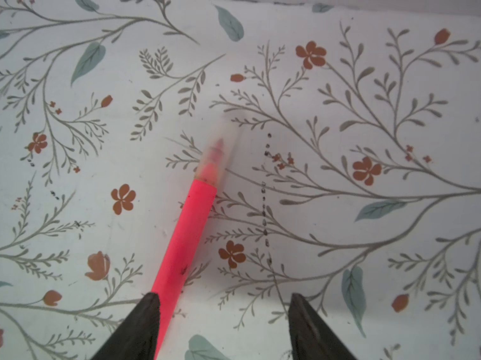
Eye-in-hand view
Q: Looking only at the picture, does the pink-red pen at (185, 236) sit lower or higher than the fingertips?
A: The pink-red pen at (185, 236) is higher in the picture.
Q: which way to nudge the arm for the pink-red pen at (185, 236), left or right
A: For the pink-red pen at (185, 236), it's left.
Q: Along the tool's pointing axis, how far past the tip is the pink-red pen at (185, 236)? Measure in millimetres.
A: Roughly 33 mm ahead of the tips.
